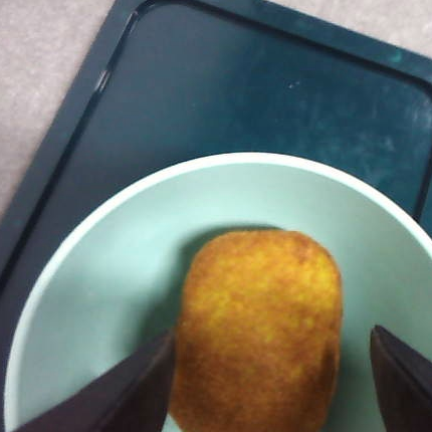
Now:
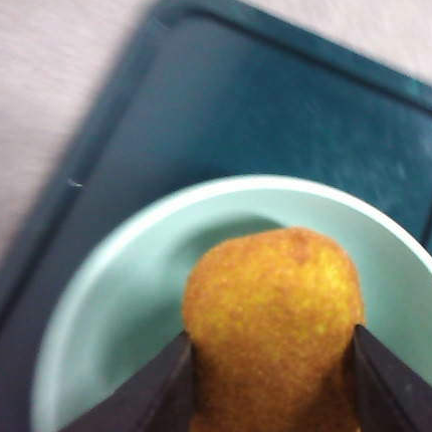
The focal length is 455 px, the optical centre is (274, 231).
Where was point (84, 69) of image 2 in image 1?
[59, 62]
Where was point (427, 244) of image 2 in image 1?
[420, 216]
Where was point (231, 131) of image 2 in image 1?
[211, 113]
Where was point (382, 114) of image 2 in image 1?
[366, 86]
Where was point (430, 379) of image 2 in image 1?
[427, 347]
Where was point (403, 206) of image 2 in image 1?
[393, 178]
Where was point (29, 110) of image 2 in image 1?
[5, 106]
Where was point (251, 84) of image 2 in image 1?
[229, 65]
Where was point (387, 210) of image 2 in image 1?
[377, 183]
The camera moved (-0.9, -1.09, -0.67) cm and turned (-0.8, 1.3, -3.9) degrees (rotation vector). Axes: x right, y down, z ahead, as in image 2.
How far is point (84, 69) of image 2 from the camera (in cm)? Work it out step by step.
In image 1: (59, 62)
Lens distortion: small
With the camera's turn undone = (59, 62) rotated by (0.8, -1.3, 3.9) degrees = (57, 38)
Parallax in y = 38 - 69 = -31 px
Pixels from centre = 38 - 231 = -193 px
Depth = (focal length * move down - pixels from centre * move ahead) / parallax = (455 * (-1.09) - (-193) * (-0.67)) / (-31) = (-495.95 - 129.31) / (-31) = -625.26 / (-31) = 20.2 cm
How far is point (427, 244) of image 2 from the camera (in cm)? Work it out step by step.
In image 1: (420, 216)
Lens distortion: small
With the camera's turn undone = (420, 216) rotated by (0.8, -1.3, 3.9) degrees = (410, 219)
Parallax in y = 219 - 244 = -25 px
Pixels from centre = 219 - 231 = -12 px
Depth = (focal length * move down - pixels from centre * move ahead) / parallax = (455 * (-1.09) - (-12) * (-0.67)) / (-25) = (-495.95 - 8.04) / (-25) = -503.99 / (-25) = 20.2 cm
